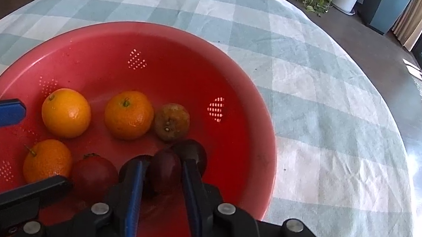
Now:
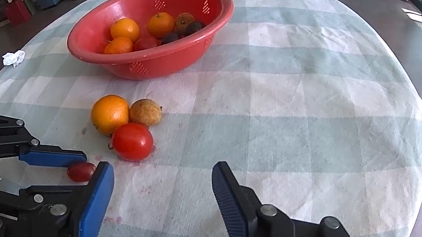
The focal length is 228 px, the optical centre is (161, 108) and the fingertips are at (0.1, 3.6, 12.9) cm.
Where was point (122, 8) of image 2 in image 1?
[75, 57]
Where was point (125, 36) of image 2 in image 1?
[62, 135]
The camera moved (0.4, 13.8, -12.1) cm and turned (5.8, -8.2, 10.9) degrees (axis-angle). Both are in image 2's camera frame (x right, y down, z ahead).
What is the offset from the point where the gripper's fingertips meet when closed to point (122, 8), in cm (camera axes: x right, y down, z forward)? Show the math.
Same point in image 1: (75, 57)
Lens distortion: too large to triangulate
Estimated depth: about 31.3 cm
Right of the camera: about -5.8 cm
Down from the camera: about -15.0 cm
From the fingertips = (right, down, depth) - fingertips = (-5.8, -15.0, 31.3) - (0.1, 3.6, 12.9) = (-5.9, -18.6, 18.4) cm
Between the fingers? no
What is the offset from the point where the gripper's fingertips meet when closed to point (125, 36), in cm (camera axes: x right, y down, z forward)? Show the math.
Same point in image 1: (62, 135)
Lens distortion: small
With the camera's turn undone = (62, 135) rotated by (-5.8, 8.2, -10.9) degrees = (106, 172)
Disparity in y = 172 - 36 = 136 px
Pixels from centre = 172 - 108 = 64 px
Depth = (focal length * move down - pixels from centre * move ahead) / disparity = (228 * 13.8 - 64 * (-12.1)) / 136 = (3146.4 - (-774.4)) / 136 = 3920.8 / 136 = 28.8 cm
Right of the camera: about -4.7 cm
Down from the camera: about -9.6 cm
From the fingertips = (right, down, depth) - fingertips = (-4.7, -9.6, 28.8) - (0.1, 3.6, 12.9) = (-4.8, -13.2, 15.9) cm
Between the fingers? no
